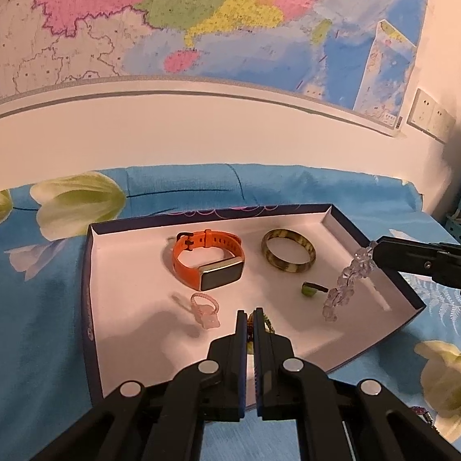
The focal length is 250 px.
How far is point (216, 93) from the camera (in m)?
0.252
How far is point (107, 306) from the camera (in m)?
0.177
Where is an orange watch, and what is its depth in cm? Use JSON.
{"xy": [212, 275], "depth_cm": 20.4}
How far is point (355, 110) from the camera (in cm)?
33.9
